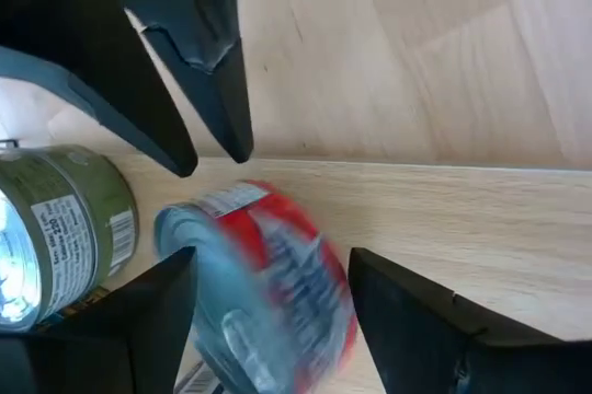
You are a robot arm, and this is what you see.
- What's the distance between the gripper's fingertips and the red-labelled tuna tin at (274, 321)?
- about 1.8 centimeters
